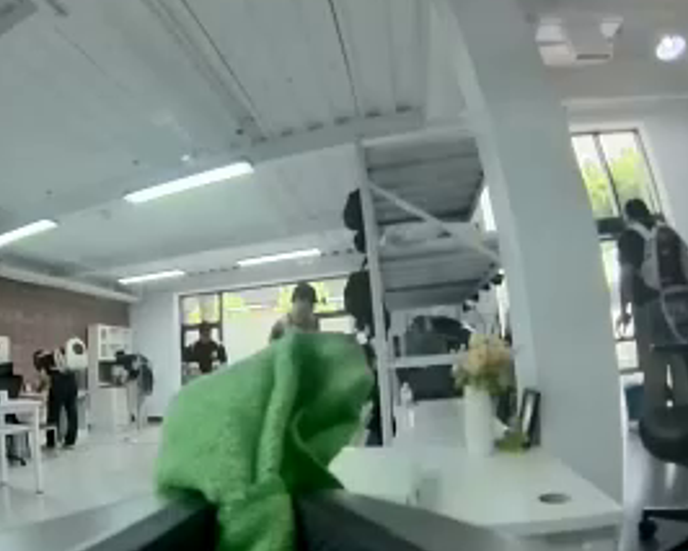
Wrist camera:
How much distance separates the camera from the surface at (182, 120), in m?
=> approximately 2.714 m
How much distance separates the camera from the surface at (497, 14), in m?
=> approximately 1.259 m
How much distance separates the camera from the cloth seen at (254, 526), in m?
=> approximately 0.090 m
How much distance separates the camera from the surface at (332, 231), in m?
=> approximately 5.145 m
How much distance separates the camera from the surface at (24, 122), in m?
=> approximately 2.231 m
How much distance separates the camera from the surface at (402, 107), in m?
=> approximately 2.995 m
